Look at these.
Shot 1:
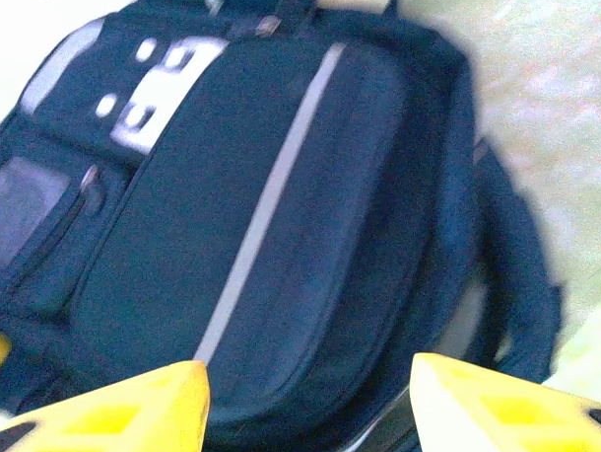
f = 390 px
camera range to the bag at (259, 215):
22.5 cm
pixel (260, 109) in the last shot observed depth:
25.4 cm
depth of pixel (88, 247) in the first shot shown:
27.0 cm
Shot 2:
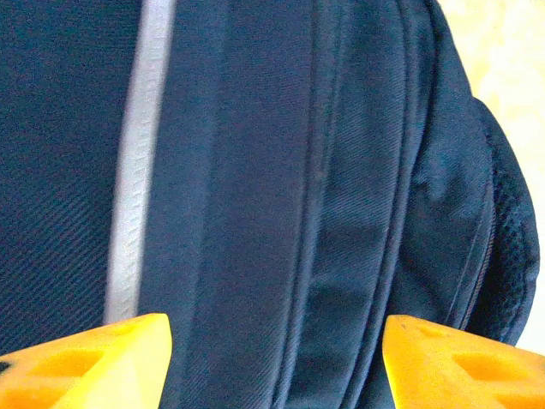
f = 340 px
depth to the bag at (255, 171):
11.1 cm
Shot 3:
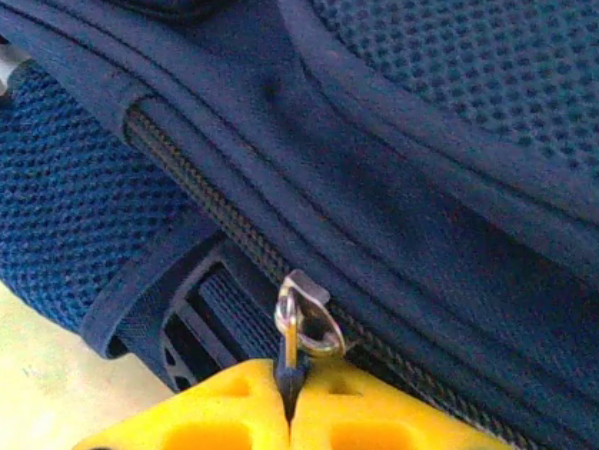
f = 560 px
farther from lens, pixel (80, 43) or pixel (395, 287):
pixel (80, 43)
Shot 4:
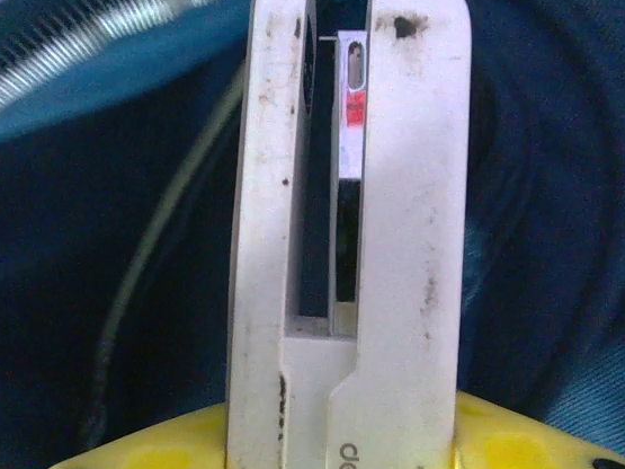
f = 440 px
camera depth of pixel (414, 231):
6.9 cm
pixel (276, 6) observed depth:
7.3 cm
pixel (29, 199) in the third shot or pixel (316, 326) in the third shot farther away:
pixel (29, 199) in the third shot
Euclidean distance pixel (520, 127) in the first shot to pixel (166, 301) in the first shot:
25.4 cm
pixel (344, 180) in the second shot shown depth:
12.1 cm
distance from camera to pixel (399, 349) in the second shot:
7.9 cm
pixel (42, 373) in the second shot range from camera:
6.2 cm
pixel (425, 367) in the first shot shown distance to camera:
8.2 cm
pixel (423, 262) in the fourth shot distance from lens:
6.8 cm
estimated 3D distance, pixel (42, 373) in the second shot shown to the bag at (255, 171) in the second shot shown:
7.5 cm
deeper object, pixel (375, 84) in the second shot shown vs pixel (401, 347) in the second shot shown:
pixel (375, 84) in the second shot shown
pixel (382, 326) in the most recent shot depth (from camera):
6.7 cm
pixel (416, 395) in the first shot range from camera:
8.9 cm
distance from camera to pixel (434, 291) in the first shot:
18.9 cm
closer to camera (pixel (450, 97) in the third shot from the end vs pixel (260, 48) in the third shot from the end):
pixel (260, 48) in the third shot from the end
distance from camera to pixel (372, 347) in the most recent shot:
6.6 cm
